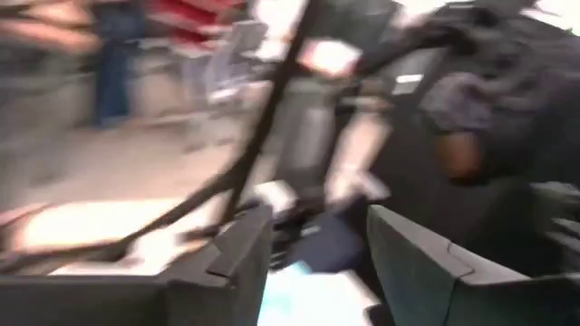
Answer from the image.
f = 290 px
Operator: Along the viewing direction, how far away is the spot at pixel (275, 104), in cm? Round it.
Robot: 39 cm.
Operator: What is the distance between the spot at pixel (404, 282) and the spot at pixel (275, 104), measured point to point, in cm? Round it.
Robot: 34 cm.
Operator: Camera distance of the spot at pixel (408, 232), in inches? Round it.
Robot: 3 in.
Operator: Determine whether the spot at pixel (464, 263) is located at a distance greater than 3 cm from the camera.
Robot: Yes.
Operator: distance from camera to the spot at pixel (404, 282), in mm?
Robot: 77 mm.
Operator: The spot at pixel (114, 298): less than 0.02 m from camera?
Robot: No.
